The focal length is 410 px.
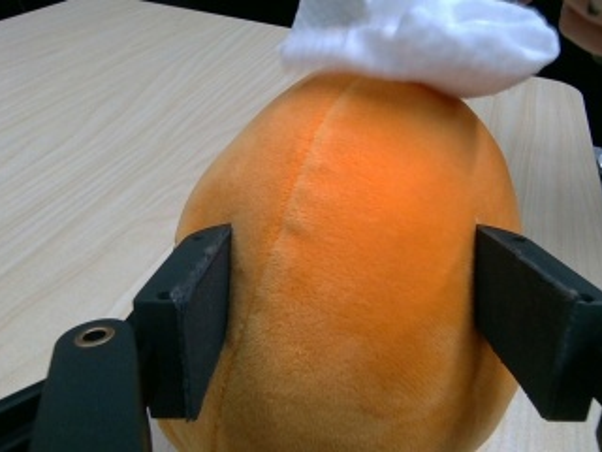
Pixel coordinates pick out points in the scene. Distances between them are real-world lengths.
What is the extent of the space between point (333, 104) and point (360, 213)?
2.9 centimetres

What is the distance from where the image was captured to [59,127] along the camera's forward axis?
0.986 ft

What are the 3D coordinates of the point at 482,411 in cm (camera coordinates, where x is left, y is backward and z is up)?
(-3.9, -8.6, -4.0)

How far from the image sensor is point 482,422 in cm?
8.7

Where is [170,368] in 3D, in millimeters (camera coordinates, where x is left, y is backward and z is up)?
(21, -65, -23)

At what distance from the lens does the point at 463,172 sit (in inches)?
3.67

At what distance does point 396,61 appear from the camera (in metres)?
0.099

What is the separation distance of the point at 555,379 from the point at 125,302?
0.178 meters

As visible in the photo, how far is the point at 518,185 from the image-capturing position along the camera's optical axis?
0.268 metres

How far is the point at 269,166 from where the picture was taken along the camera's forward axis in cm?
8.8

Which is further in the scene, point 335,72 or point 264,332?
point 335,72

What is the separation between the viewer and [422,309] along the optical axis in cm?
7.8

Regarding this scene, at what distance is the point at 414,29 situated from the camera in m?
0.095

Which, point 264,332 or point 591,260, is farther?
point 591,260

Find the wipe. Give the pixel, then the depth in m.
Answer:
(431, 36), 0.093 m

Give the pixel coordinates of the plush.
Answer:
(360,245)

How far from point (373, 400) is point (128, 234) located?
0.186 meters

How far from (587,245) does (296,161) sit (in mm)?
223

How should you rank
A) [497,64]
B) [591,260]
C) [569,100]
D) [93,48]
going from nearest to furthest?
[497,64] < [591,260] < [569,100] < [93,48]
